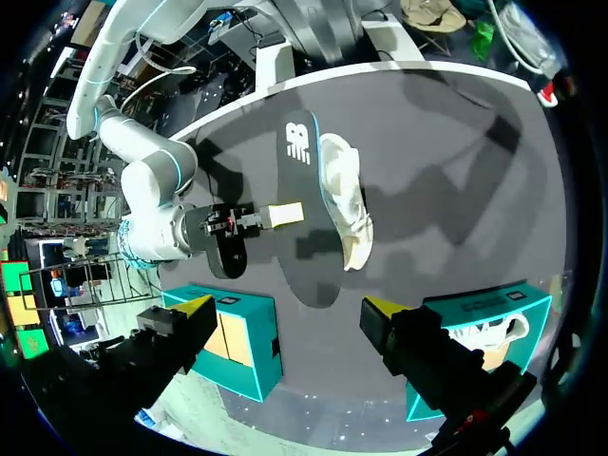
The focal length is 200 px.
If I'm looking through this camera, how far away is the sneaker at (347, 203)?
about 31.5cm
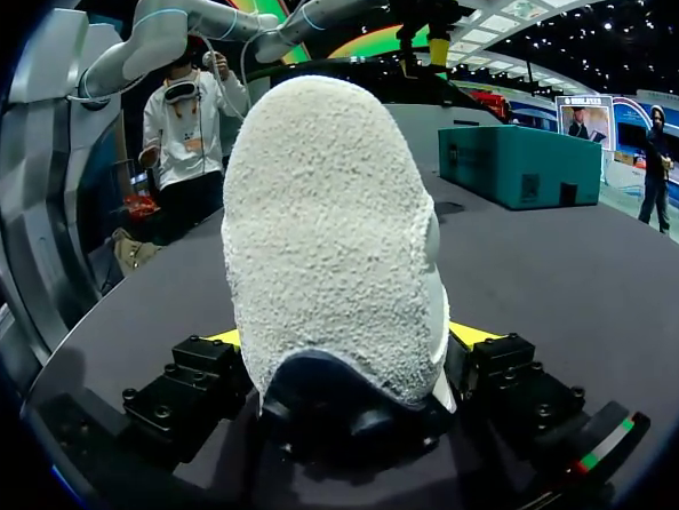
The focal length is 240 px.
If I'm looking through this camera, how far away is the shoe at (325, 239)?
about 5.8cm
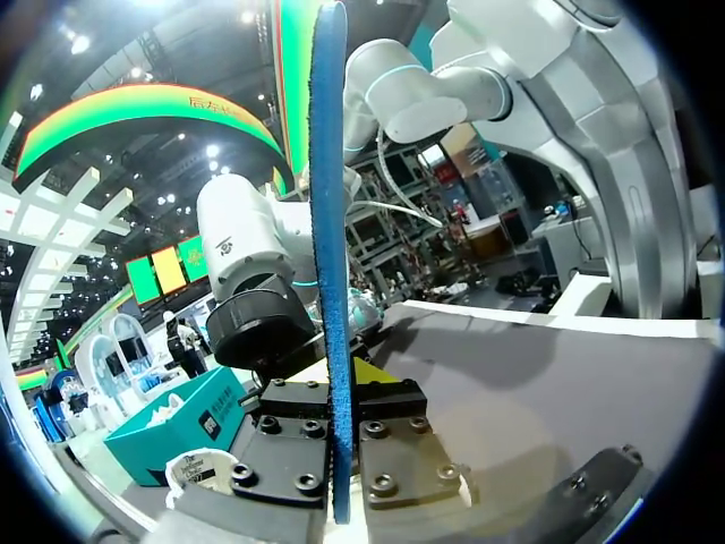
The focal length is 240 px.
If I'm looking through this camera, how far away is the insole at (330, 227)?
about 6.1cm
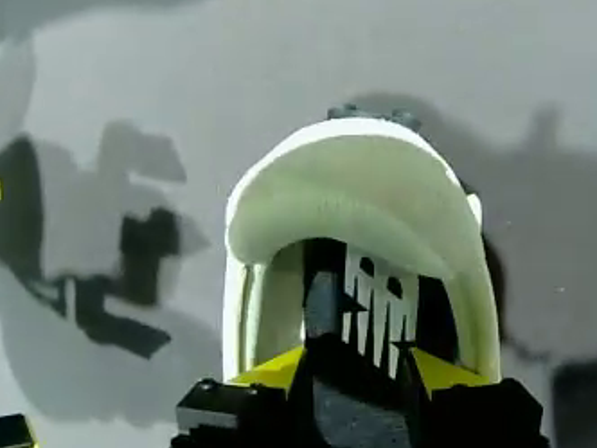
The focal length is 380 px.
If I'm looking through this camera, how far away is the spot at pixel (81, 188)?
about 22.2cm
